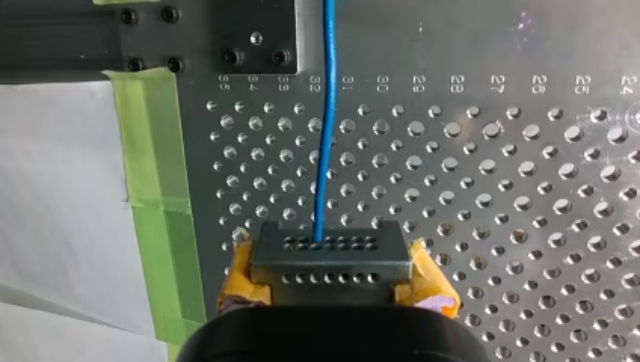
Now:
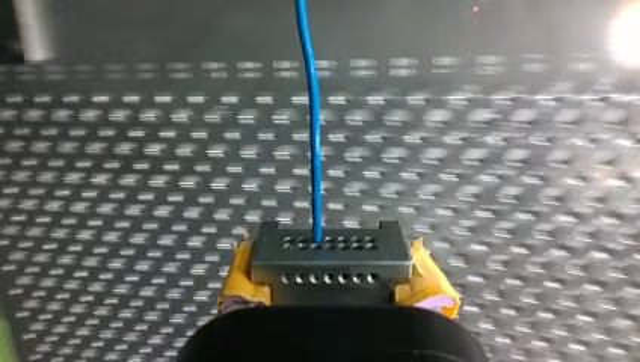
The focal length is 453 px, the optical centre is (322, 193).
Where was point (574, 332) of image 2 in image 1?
out of view
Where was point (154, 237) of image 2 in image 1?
hidden
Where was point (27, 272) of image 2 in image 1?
hidden
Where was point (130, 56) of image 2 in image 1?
[411, 68]
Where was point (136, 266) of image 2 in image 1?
hidden
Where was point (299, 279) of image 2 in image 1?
moved
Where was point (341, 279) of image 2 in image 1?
moved
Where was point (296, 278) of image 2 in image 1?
moved
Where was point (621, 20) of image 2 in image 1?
out of view
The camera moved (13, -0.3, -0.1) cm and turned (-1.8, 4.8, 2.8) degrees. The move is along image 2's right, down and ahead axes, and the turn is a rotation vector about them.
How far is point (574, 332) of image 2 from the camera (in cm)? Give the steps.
Match in image 1: out of view, so can't triangulate
Estimated depth ≈ 25.5 cm
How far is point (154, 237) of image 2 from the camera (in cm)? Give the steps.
Match in image 1: hidden, so can't triangulate
Estimated depth ≈ 29.1 cm
